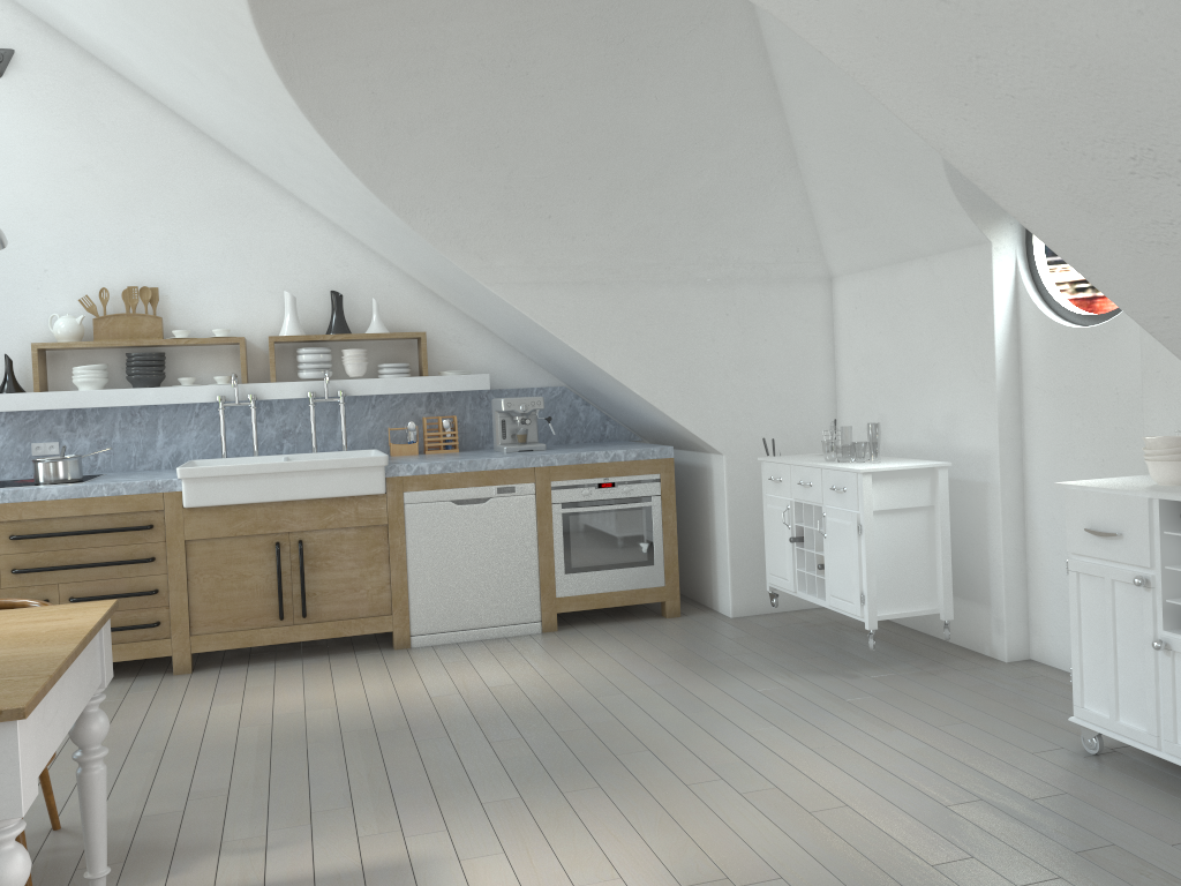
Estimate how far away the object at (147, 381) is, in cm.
572.4
